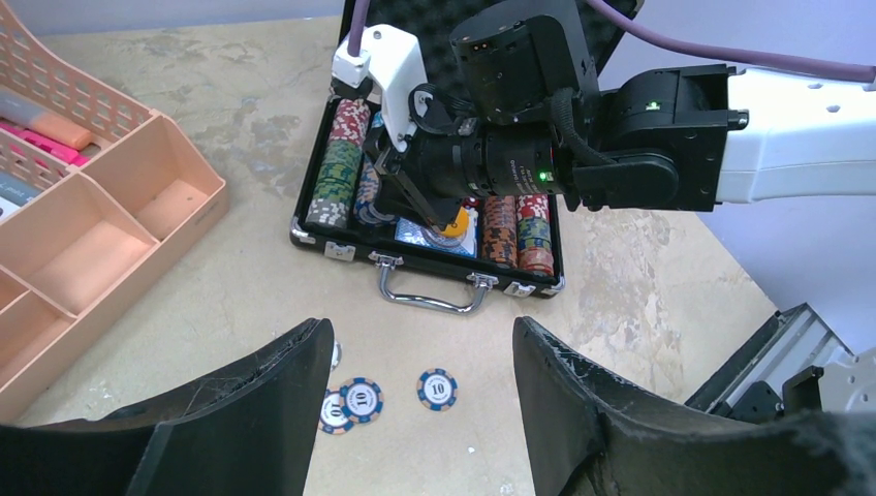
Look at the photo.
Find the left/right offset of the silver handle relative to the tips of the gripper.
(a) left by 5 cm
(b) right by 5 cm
b
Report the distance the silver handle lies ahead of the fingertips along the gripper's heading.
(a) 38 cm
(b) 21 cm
b
